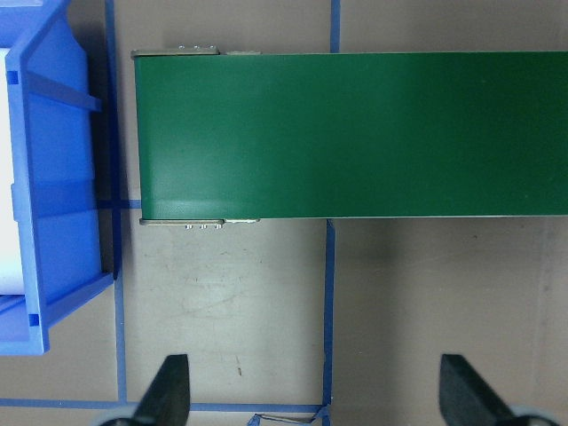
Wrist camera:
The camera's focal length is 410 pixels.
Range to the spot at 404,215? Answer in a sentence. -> Relative to the camera, the spot at 404,215 sits at a depth of 15.3 inches.
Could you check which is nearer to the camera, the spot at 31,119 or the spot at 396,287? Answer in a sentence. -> Measured from the camera, the closer of the spot at 31,119 and the spot at 396,287 is the spot at 31,119.
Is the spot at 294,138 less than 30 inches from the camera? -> yes
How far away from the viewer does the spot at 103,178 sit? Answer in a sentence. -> Judging by eye, the spot at 103,178 is 18.0 inches from the camera.
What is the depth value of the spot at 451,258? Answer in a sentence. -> In this image, the depth of the spot at 451,258 is roughly 18.2 inches.
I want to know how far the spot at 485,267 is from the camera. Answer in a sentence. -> The depth of the spot at 485,267 is 18.2 inches.
